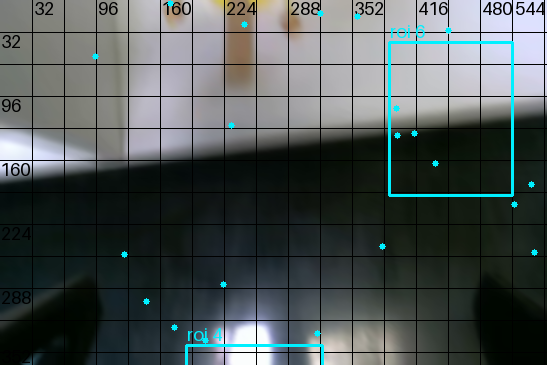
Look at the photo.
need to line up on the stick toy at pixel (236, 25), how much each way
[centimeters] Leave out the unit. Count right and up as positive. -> -2.3, 5.4
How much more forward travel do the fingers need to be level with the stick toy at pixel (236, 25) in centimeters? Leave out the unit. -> 17.0
